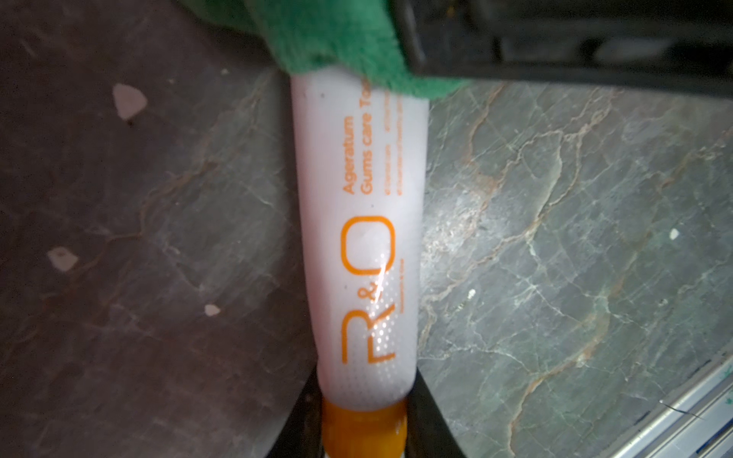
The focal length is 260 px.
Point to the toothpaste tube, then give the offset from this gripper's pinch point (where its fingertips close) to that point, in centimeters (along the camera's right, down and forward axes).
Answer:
(361,237), offset (-0.1, -4.8, -3.2)

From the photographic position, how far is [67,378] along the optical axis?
3.25 inches

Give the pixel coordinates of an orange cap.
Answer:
(363, 430)

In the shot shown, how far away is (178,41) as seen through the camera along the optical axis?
2.89 inches

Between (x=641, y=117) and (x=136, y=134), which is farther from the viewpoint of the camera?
(x=641, y=117)

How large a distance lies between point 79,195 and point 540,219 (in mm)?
157

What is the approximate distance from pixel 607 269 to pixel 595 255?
0.40 inches

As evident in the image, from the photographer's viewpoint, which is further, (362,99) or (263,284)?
(263,284)

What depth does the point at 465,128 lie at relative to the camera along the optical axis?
9.2 cm

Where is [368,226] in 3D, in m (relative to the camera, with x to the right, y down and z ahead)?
(0.001, 0.000, 0.063)

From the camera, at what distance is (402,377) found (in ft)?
0.23

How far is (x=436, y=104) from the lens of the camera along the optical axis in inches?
3.49

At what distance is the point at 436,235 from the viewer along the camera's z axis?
97 millimetres

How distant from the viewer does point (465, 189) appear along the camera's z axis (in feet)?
0.32

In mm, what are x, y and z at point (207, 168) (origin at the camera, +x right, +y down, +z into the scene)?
(-49, -17, 80)

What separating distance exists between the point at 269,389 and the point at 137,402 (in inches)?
1.70

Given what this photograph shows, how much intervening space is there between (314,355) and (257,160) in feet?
0.22

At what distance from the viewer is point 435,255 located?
0.322 feet

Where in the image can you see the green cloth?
[349, 43]

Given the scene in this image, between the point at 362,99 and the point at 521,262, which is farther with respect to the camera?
the point at 521,262
